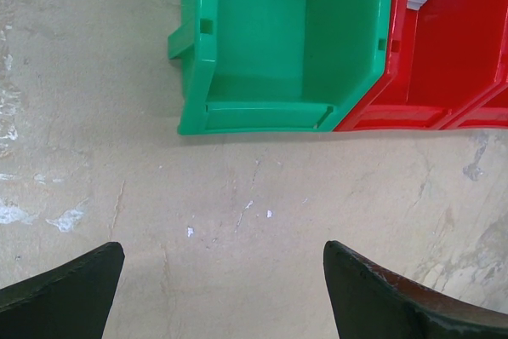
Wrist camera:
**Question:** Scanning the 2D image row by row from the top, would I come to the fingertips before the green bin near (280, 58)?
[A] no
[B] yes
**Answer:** A

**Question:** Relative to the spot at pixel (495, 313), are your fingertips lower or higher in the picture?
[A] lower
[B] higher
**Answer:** B

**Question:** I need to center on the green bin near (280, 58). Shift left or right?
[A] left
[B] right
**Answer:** B

